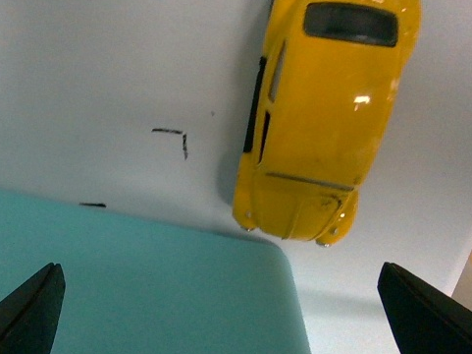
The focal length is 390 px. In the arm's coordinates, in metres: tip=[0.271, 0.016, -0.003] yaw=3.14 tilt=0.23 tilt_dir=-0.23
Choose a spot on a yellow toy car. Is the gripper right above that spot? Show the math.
Yellow toy car: pixel (343, 20)
Going straight down, the gripper lands at: (234, 176)
Gap right in the image ~ 0.027 m
Gap up in the image ~ 0.058 m
Image right, in the arm's axes = (cos(yaw), sin(yaw)) = (cos(3.14), sin(3.14)) = (-1.000, 0.002)
Image up, in the arm's axes = (-sin(yaw), cos(yaw)) = (-0.002, -1.000)
Move = gap right * image right + gap up * image up = 0.027 * (-1.000, 0.002) + 0.058 * (-0.002, -1.000) = (-0.027, -0.058) m
New position = tip + move = (0.271, 0.016) + (-0.027, -0.058) = (0.244, -0.042) m
Length of the move = sqrt((-0.027)**2 + (-0.058)**2) = 0.064 m
Lined up (within 0.02 m)? 0.064 >= 0.02, so no
